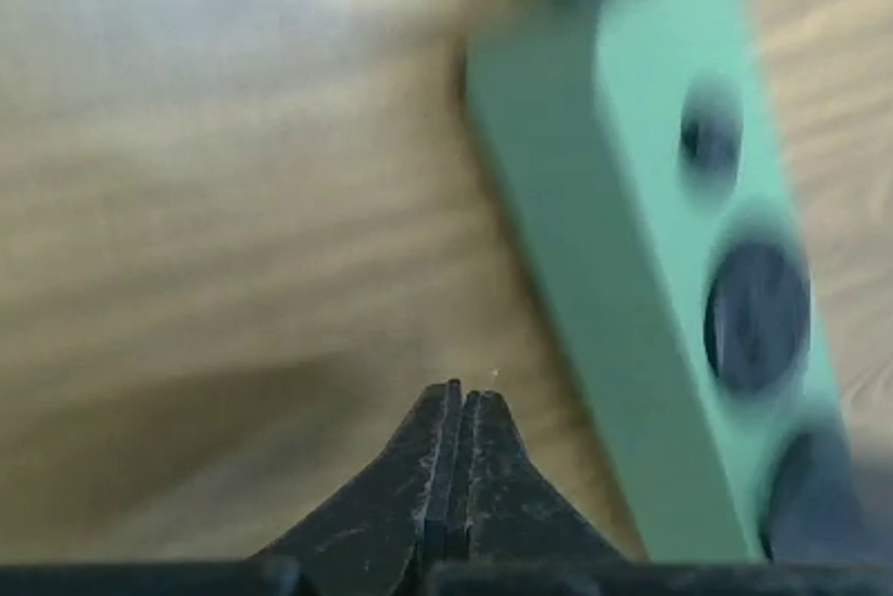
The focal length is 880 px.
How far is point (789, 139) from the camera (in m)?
0.23
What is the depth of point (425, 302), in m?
0.17
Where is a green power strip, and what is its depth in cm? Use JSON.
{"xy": [619, 108], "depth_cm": 13.9}
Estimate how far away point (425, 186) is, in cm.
16.1
